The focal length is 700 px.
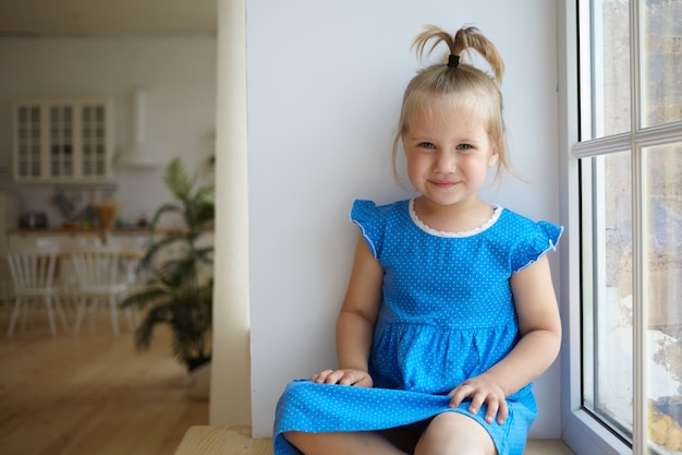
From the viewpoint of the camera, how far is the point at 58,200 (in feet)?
28.9

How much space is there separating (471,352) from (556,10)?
27.3 inches

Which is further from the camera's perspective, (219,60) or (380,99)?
(219,60)

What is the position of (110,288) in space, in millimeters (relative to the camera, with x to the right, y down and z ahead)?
(-2095, 555, 6406)

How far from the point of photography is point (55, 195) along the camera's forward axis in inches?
347

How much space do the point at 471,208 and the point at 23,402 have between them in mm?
3759

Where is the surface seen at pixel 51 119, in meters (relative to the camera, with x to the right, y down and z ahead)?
(-3.54, -1.32, 8.63)

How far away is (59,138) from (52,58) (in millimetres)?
1001

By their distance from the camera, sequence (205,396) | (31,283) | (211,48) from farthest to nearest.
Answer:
(211,48)
(31,283)
(205,396)

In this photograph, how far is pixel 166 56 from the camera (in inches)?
346

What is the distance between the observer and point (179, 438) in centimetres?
354

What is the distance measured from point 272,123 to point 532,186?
1.76 feet

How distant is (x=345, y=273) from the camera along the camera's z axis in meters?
1.44

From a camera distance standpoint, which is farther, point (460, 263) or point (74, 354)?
point (74, 354)

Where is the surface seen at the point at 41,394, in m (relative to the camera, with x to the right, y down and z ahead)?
(-1.85, 1.03, 4.36)

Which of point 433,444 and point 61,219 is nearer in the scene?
point 433,444

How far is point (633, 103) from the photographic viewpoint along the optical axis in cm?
104

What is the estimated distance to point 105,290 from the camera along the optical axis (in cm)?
640

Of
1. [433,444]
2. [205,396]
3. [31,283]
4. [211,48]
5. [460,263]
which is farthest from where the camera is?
[211,48]

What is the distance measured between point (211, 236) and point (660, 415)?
7437 mm

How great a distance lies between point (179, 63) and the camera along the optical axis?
8.80 meters

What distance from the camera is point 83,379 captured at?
475 cm

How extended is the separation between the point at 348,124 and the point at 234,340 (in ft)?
3.78
